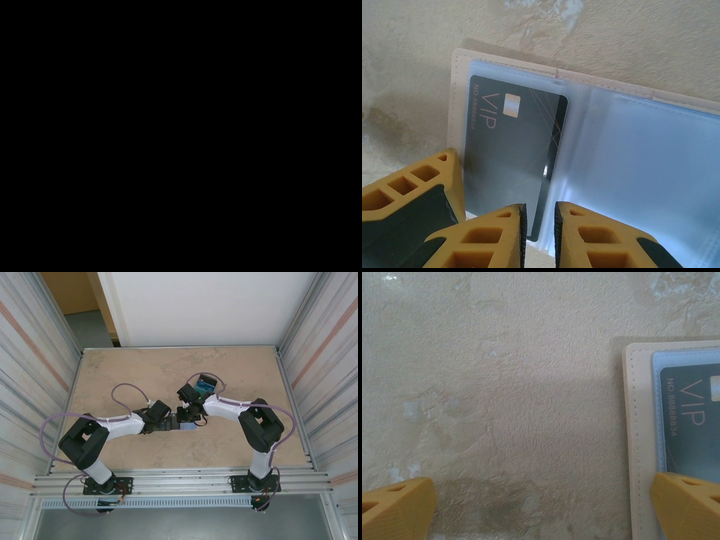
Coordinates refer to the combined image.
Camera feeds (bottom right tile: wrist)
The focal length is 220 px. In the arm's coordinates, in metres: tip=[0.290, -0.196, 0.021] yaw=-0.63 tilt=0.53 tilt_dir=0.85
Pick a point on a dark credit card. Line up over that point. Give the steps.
Dark credit card: pixel (692, 422)
Spot straight below the gripper: (539, 480)
Gap right in the image ~ 0.066 m
Gap up in the image ~ 0.027 m
Image right, in the arm's axes = (cos(yaw), sin(yaw)) = (cos(-0.63), sin(-0.63)) = (0.808, -0.589)
Image up, in the arm's axes = (-sin(yaw), cos(yaw)) = (0.589, 0.808)
Move = gap right * image right + gap up * image up = 0.066 * (0.808, -0.589) + 0.027 * (0.589, 0.808) = (0.069, -0.017) m
New position = tip + move = (0.290, -0.196) + (0.069, -0.017) = (0.359, -0.213) m
Length of the move = sqrt(0.069**2 + (-0.017)**2) = 0.071 m
Already lined up (within 0.02 m)? 0.071 >= 0.02, so no
